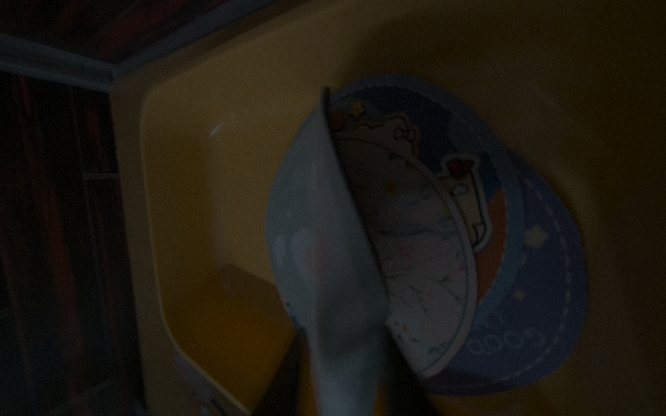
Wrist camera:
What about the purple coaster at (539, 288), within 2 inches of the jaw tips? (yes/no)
no
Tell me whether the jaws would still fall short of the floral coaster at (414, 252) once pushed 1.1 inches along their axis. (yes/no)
yes
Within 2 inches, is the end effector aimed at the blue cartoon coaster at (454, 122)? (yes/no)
no
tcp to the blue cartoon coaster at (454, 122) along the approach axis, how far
3.1 inches along the approach axis.
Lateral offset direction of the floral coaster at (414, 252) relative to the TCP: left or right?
Right, that's it.
